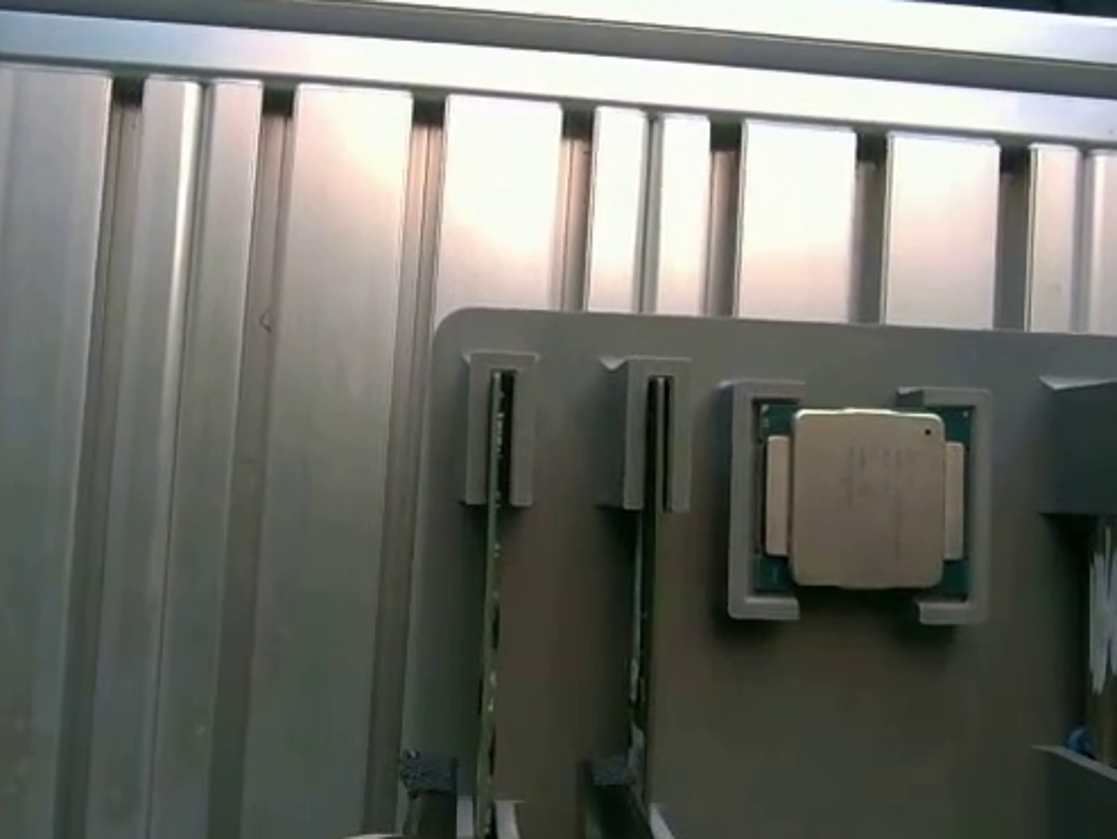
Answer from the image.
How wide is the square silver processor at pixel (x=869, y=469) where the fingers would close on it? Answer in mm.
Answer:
37
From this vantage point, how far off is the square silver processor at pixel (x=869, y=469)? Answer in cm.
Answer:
21.4
